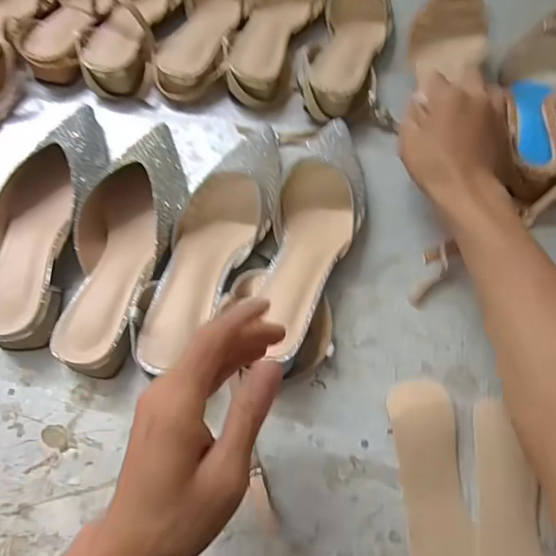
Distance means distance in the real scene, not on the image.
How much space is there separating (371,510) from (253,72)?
0.430 m

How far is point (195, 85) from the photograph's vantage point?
0.480 metres

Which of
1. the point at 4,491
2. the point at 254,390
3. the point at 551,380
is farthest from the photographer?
the point at 4,491

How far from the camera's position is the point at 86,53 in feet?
1.545

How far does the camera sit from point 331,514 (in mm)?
323

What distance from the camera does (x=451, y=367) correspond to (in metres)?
0.373

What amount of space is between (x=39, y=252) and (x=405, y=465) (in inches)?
13.94

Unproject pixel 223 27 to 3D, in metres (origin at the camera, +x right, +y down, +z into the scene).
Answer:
(-0.064, -0.294, 0.506)

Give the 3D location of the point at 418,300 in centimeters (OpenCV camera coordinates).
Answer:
(12.9, 2.1, 39.5)

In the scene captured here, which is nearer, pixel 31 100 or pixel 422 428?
pixel 422 428

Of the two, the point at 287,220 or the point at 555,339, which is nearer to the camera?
the point at 555,339

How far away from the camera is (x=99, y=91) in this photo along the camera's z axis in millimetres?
483

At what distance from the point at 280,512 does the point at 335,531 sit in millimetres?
42

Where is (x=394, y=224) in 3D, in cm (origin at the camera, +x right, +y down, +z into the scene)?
(11.4, -5.2, 42.4)

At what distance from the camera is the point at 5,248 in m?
0.383

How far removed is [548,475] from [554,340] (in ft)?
0.259

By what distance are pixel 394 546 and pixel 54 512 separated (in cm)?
25.4

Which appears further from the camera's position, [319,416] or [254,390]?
[319,416]

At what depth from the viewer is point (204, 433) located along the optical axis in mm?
216

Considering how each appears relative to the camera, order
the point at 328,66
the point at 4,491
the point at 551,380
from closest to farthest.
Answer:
1. the point at 551,380
2. the point at 4,491
3. the point at 328,66

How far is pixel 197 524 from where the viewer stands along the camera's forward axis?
0.667ft

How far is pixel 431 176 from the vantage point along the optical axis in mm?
357

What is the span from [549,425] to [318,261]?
20.1cm
